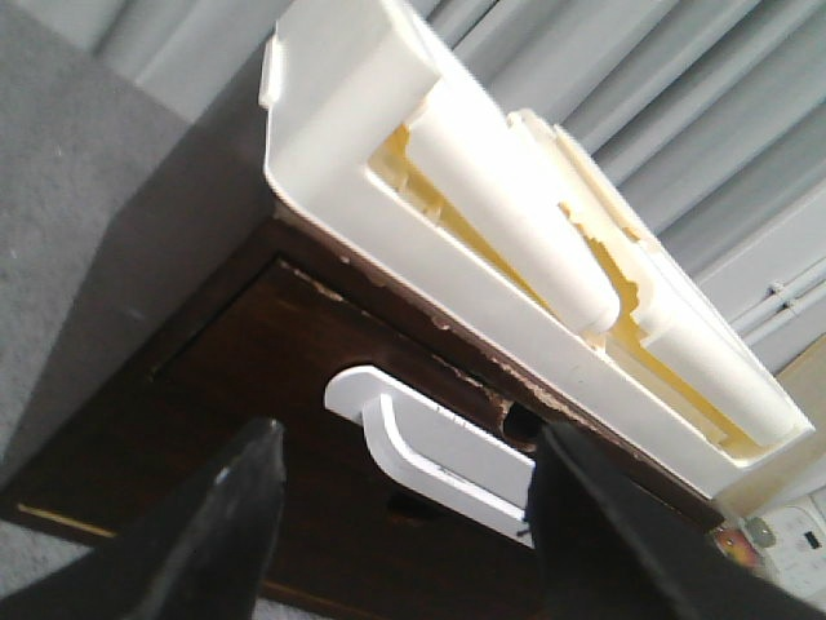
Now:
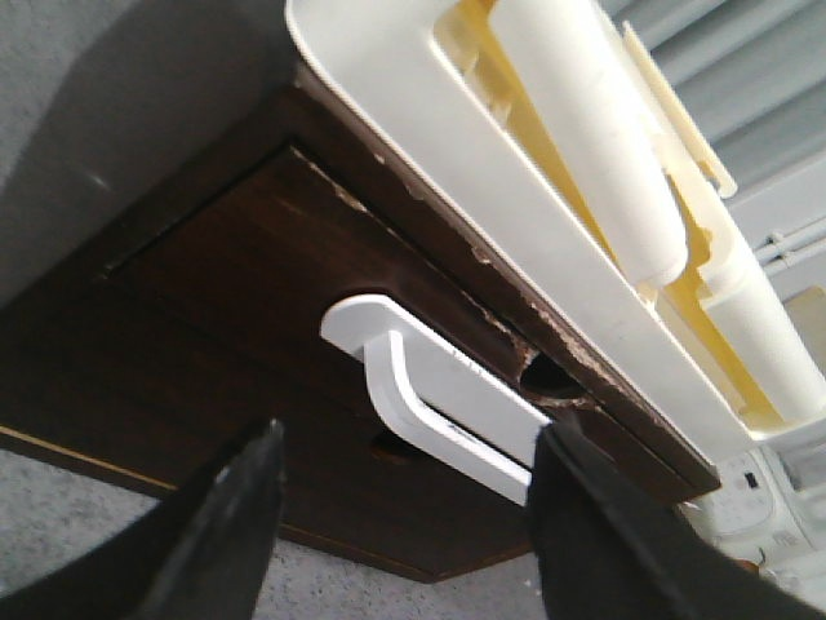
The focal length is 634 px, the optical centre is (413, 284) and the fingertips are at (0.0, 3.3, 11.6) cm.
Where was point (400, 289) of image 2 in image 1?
[383, 360]
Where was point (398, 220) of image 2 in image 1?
[368, 303]
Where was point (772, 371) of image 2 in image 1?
[727, 396]
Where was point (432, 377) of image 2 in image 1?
[422, 432]
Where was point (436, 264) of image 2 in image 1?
[407, 334]
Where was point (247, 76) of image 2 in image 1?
[242, 217]
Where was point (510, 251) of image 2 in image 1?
[465, 317]
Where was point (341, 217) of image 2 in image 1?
[325, 307]
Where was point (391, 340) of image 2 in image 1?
[382, 402]
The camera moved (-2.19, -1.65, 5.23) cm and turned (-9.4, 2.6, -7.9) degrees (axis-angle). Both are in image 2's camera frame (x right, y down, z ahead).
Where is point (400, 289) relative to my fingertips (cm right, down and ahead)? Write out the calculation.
In image 1: (383, 360)
Lens distortion: small
Corrected for the turn = (383, 360) rotated by (9.4, -2.6, 7.9) degrees = (351, 249)
Shift in x = 351 - 400 = -49 px
Pixels from centre = 351 - 413 = -62 px
Depth = (focal length * move right - pixels from centre * move ahead) / shift = (634 * (-2.19) - (-62) * 5.23) / (-49) = (-1388.46 - (-324.26)) / (-49) = -1064.2 / (-49) = 21.7 cm
Right of the camera = (x - centre x) * depth / focal length = (400 - 413) * 21.7 / 634 = -0.4 cm
Down from the camera = (y - centre y) * depth / focal length = (289 - 284) * 21.7 / 634 = 0.2 cm
From the fingertips = (right, down, depth) - fingertips = (-0.4, 0.2, 21.7) - (0.0, 3.3, 11.6) = (-0.4, -3.1, 10.1) cm
Between the fingers? no
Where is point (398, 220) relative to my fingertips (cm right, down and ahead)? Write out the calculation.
In image 1: (368, 303)
Lens distortion: small
Corrected for the turn = (368, 303) rotated by (9.4, -2.6, 7.9) degrees = (343, 190)
Shift in x = 343 - 398 = -55 px
Pixels from centre = 343 - 413 = -70 px
Depth = (focal length * move right - pixels from centre * move ahead) / shift = (634 * (-2.19) - (-70) * 5.23) / (-55) = (-1388.46 - (-366.1)) / (-55) = -1022.36 / (-55) = 18.6 cm
Right of the camera = (x - centre x) * depth / focal length = (398 - 413) * 18.6 / 634 = -0.4 cm
Down from the camera = (y - centre y) * depth / focal length = (220 - 284) * 18.6 / 634 = -1.9 cm
From the fingertips = (right, down, depth) - fingertips = (-0.4, -1.9, 18.6) - (0.0, 3.3, 11.6) = (-0.4, -5.2, 7.0) cm
Between the fingers? no
